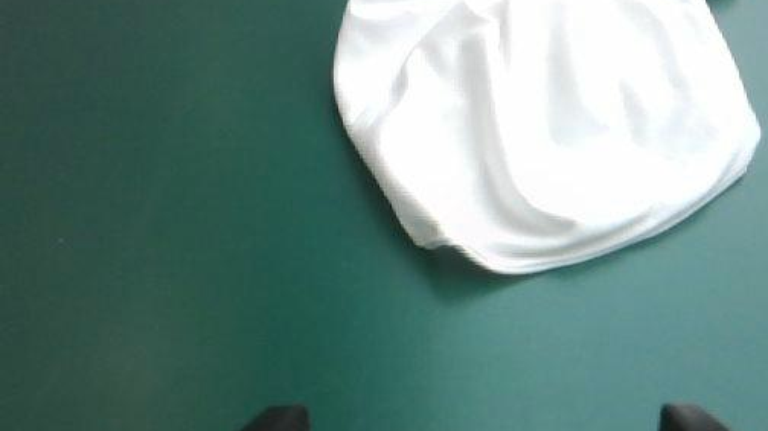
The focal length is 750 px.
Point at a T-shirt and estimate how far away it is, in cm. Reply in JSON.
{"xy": [544, 99], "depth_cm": 39.8}
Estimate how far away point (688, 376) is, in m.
0.311
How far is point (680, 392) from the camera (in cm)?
30.7
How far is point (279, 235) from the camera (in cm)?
34.7
